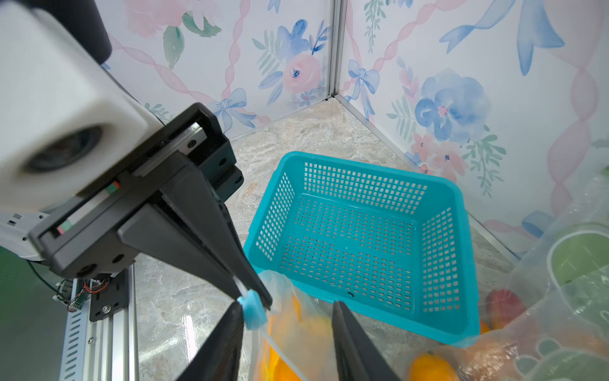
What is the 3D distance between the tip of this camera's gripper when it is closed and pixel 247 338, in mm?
365

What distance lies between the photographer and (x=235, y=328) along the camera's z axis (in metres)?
0.081

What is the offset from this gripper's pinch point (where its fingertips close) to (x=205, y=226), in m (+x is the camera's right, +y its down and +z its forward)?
(-0.043, -0.034, 0.011)

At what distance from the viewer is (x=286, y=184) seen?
0.484m

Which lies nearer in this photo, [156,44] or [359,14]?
[156,44]

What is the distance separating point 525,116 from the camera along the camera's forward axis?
34.8cm

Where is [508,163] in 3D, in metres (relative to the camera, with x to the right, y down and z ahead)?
(0.402, -0.046, 0.394)

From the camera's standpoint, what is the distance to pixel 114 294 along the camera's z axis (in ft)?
1.450

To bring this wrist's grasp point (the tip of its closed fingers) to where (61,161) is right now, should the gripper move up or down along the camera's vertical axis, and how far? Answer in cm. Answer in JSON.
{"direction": "up", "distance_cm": 5.8}

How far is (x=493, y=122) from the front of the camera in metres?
0.391

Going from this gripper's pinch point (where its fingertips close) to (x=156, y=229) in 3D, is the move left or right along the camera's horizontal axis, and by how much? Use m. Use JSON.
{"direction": "left", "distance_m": 0.063}

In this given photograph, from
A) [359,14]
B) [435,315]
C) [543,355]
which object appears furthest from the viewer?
[359,14]

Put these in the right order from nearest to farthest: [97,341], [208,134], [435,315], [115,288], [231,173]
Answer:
[208,134], [231,173], [435,315], [97,341], [115,288]

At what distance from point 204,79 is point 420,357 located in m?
0.730

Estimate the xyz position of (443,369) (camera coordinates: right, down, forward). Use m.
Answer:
(0.204, 0.221, 0.284)

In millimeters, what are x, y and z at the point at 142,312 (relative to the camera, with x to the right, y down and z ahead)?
(-298, 228, 428)

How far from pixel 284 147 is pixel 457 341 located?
20.89 inches

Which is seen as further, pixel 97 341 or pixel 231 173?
pixel 97 341

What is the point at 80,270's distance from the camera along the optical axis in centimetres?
9.7

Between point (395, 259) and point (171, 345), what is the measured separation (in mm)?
458

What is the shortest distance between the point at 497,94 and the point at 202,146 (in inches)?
19.55

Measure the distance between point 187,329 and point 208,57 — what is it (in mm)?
599

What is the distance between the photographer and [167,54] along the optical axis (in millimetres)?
524

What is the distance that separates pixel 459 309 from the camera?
308mm

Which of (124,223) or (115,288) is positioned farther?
(115,288)

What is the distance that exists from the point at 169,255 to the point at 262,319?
0.053m

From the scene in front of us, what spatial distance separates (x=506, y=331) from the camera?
256 mm
